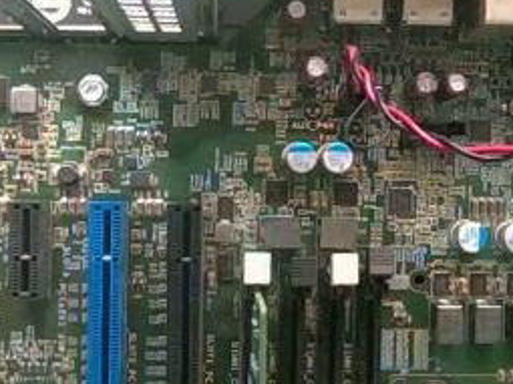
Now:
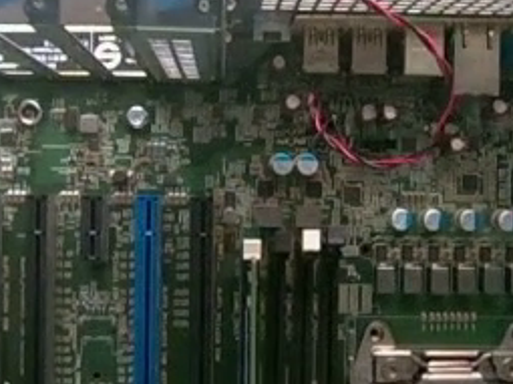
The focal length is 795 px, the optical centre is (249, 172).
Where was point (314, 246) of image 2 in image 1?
[349, 277]
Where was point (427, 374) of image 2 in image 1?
out of view
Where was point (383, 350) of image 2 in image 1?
out of view
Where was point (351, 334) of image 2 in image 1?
out of view
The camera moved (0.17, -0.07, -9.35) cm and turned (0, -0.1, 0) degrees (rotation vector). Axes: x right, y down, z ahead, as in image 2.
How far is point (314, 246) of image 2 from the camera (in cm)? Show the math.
In image 1: (349, 277)
Lens distortion: small
Corrected for the turn = (349, 277) rotated by (0, 0.1, 0) degrees = (350, 277)
Shift in x = 350 − 314 = 36 px
Pixels from centre = 350 − 249 = 101 px
Depth = (focal length × move right − pixels from centre × move ahead) ÷ shift = (795 × 0.17 − 101 × (-9.35)) ÷ 36 = (135.15 − (-944.35)) ÷ 36 = 1079.5 ÷ 36 = 30.0 cm
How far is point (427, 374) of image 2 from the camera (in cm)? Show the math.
In image 1: out of view, so can't triangulate
Depth by eye ≈ 30.4 cm
